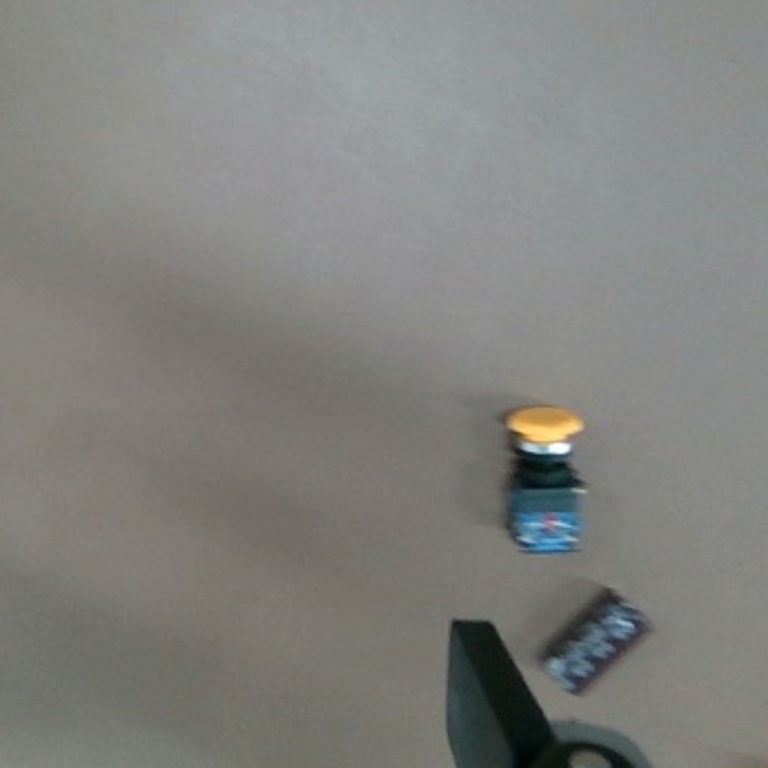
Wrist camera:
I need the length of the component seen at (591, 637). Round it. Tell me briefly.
Somewhere around 6 cm.

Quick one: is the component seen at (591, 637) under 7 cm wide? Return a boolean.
true

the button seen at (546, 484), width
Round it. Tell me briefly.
About 4 cm.

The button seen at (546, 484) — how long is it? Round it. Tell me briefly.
8 cm, roughly.

